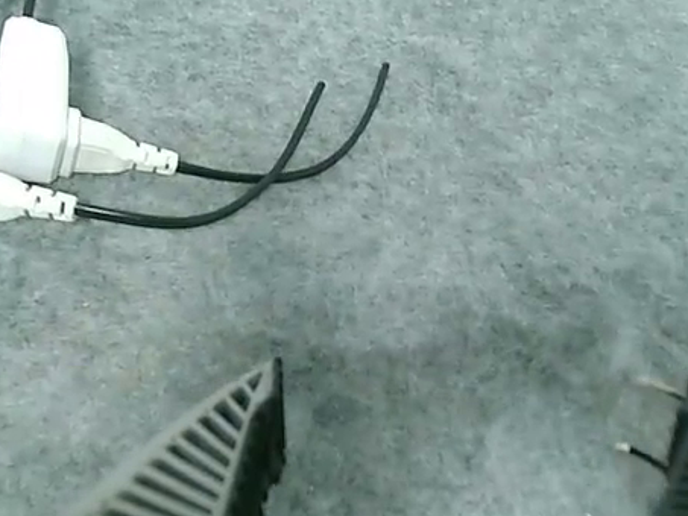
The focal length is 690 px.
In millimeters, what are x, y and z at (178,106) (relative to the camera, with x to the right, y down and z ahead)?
(-47, -43, 195)

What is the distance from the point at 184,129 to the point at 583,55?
140 mm

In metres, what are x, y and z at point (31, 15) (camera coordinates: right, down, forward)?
(-0.084, -0.065, 0.185)

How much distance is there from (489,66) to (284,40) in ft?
0.226

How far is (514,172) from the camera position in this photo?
0.223 m

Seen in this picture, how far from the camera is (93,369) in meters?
0.176

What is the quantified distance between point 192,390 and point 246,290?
3.1 centimetres

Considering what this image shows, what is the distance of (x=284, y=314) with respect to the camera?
7.58 inches

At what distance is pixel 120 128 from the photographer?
7.46 inches

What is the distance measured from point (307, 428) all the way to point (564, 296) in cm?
9.3

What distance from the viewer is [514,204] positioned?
22.0cm

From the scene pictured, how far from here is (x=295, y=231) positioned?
19.8cm

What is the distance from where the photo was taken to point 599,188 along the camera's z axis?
23.1cm

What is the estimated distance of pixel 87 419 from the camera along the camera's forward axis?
0.173 meters

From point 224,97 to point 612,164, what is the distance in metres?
0.132

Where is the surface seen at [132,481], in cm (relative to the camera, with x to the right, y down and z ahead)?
(-2.8, 3.0, 9.3)

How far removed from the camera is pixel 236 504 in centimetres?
9.4

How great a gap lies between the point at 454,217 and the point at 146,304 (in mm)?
95
